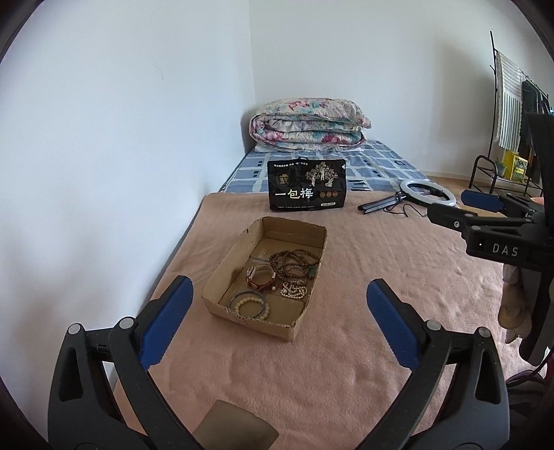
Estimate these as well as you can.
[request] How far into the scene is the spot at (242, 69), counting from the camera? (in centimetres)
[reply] Somewhere near 109.5 centimetres.
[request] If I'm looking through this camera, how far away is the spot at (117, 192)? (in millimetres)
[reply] Roughly 318 millimetres.
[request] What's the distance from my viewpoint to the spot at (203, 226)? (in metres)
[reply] It's about 0.591 metres away.
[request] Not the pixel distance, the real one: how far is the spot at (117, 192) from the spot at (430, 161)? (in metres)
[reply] Roughly 2.254 metres.
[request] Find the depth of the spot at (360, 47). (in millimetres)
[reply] The camera is 1180 millimetres from the spot at (360, 47).
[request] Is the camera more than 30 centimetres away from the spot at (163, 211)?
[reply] Yes.
